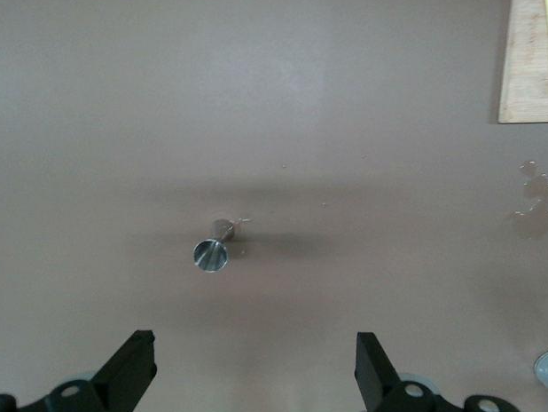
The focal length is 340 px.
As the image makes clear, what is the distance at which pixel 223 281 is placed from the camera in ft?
1.996

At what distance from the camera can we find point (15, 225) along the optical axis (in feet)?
1.910

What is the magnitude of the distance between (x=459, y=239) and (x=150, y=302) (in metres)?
0.558

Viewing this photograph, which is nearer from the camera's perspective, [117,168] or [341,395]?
[117,168]

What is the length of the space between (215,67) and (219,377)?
55.8cm

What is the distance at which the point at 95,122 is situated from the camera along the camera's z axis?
0.538 metres

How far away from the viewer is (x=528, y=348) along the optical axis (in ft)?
2.112

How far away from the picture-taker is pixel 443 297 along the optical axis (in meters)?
0.617

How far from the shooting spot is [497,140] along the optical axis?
1.783 feet

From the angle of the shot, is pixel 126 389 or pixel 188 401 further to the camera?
pixel 188 401

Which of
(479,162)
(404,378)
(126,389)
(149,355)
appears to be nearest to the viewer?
(126,389)

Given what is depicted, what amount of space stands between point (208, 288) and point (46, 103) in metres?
0.393

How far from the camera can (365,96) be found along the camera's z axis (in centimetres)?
52.8

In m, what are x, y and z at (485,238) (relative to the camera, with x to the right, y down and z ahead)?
(0.367, 0.056, 0.587)

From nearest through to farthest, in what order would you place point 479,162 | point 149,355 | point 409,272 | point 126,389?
1. point 126,389
2. point 149,355
3. point 479,162
4. point 409,272

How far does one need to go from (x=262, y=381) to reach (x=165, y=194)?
0.404m

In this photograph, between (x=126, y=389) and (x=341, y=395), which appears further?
(x=341, y=395)

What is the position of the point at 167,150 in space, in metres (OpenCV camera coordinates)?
(-0.170, -0.088, 0.549)

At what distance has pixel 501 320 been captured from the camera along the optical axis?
2.061 feet

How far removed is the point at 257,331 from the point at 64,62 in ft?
1.782

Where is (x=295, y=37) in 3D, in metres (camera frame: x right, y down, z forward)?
(0.032, -0.249, 0.506)

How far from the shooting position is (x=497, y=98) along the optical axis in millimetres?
527

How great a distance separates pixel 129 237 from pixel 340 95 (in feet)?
1.374
